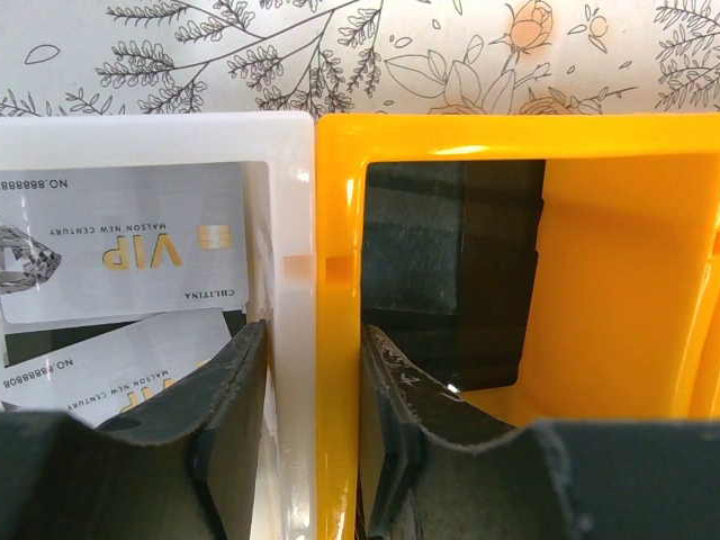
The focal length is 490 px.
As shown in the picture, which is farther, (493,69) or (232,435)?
(493,69)

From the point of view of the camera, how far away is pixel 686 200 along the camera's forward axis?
14.8cm

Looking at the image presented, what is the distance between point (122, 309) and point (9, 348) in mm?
44

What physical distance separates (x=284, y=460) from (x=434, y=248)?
107mm

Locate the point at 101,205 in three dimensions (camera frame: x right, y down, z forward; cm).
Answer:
(-9.2, -2.3, 16.4)

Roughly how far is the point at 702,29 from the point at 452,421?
22.0 centimetres

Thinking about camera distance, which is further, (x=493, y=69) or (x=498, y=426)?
(x=493, y=69)

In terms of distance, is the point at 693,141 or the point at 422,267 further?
the point at 422,267

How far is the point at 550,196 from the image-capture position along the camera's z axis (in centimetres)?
20.3

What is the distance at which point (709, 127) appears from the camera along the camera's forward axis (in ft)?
0.434

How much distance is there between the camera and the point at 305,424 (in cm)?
12.6

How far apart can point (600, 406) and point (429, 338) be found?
0.068 meters

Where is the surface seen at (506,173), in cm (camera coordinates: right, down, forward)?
(5.8, -3.9, 20.0)

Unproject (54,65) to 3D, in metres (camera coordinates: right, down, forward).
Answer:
(-0.097, -0.065, 0.146)

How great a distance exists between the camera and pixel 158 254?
17.4cm

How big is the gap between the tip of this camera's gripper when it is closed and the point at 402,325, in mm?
66

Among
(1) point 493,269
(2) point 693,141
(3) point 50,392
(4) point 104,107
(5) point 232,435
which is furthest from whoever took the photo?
(1) point 493,269

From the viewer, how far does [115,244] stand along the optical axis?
0.169 metres

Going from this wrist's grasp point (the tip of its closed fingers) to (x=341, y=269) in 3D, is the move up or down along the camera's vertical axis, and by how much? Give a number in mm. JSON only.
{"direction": "up", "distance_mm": 20}

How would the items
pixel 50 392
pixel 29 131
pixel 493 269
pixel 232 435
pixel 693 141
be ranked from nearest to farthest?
pixel 232 435 → pixel 29 131 → pixel 693 141 → pixel 50 392 → pixel 493 269

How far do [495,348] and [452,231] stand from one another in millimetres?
59

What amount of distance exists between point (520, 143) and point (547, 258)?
3.97 inches

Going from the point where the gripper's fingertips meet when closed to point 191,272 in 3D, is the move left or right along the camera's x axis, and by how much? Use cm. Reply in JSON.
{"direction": "left", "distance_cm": 4.9}

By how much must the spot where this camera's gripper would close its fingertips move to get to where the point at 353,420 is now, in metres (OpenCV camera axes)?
(0.013, 0.019, -0.020)

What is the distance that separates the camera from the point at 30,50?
0.143 m

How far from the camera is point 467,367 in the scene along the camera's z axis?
220mm

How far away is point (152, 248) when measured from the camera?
0.172m
